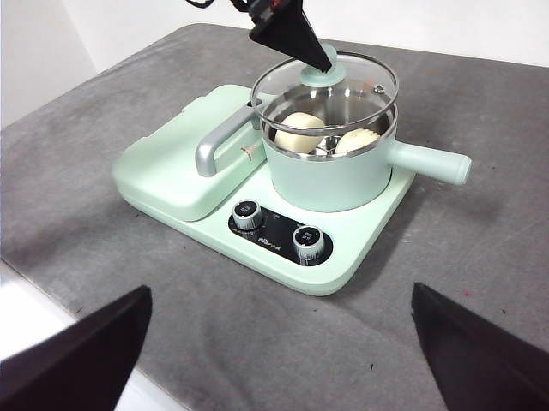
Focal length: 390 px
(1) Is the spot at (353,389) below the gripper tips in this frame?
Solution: yes
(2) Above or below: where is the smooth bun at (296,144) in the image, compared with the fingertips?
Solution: above
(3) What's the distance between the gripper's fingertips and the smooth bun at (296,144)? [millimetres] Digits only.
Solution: 328
